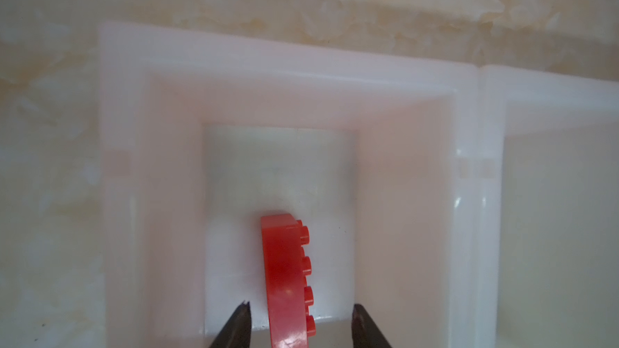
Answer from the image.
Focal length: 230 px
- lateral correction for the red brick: 0.2 inches left
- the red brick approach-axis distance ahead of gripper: 0.9 inches
